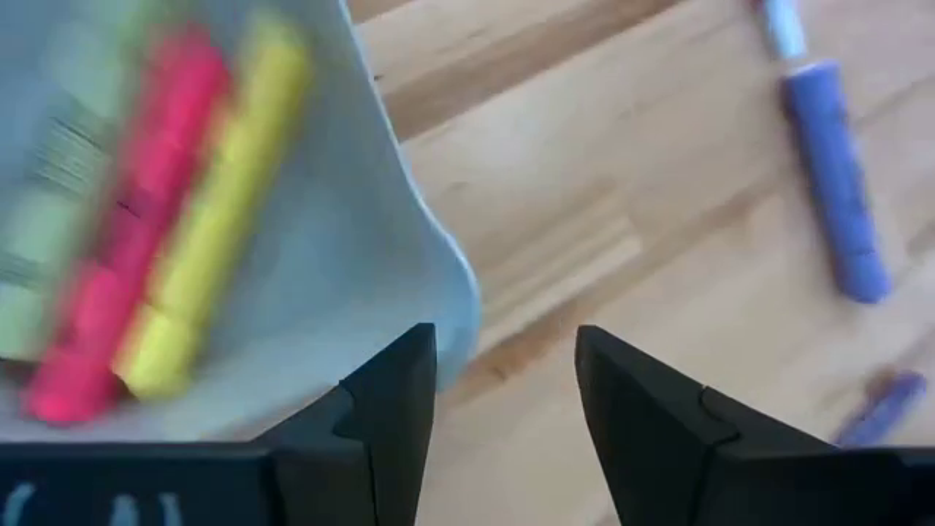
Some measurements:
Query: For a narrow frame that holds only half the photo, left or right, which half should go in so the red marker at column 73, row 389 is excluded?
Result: right
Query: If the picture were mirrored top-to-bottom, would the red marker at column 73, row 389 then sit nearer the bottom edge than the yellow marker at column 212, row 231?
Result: no
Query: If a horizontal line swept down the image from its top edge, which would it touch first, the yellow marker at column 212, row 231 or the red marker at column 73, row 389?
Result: the yellow marker
